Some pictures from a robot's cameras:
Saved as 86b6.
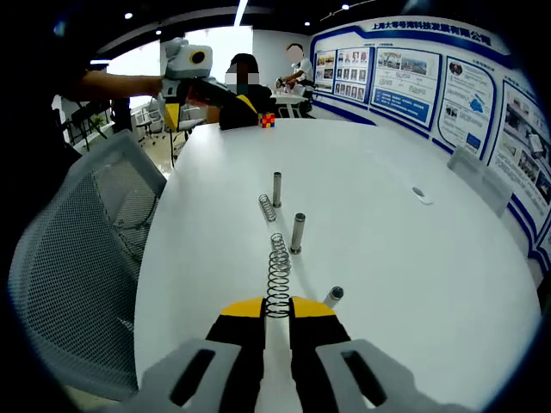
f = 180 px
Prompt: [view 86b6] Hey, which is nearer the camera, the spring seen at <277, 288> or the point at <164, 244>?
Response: the spring seen at <277, 288>

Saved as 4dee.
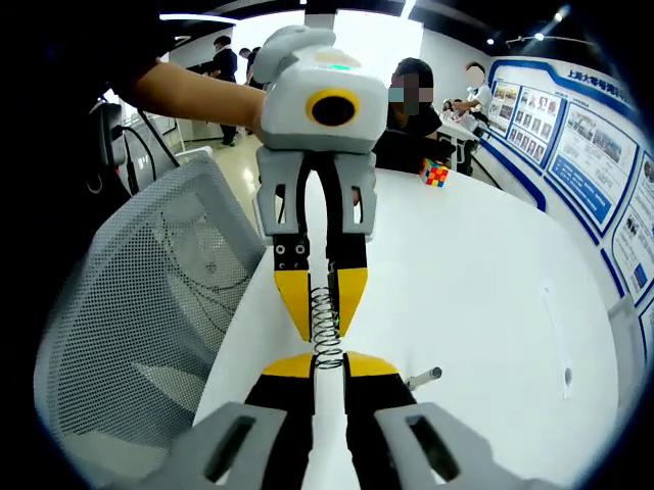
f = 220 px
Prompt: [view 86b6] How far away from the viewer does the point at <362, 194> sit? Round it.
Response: 34 centimeters

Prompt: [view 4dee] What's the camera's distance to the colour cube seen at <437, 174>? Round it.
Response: 49 centimeters

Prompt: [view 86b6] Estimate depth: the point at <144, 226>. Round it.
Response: 28 centimeters

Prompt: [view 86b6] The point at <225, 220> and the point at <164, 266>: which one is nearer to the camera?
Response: the point at <164, 266>

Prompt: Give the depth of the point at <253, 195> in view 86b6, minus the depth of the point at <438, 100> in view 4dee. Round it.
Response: -275 centimeters

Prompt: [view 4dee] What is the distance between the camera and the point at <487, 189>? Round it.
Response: 58 centimeters

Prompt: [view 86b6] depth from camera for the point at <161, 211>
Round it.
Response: 28 centimeters

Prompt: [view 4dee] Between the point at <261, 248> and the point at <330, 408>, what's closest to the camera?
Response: the point at <330, 408>

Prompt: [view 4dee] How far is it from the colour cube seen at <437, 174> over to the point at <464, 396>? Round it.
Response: 51 centimeters

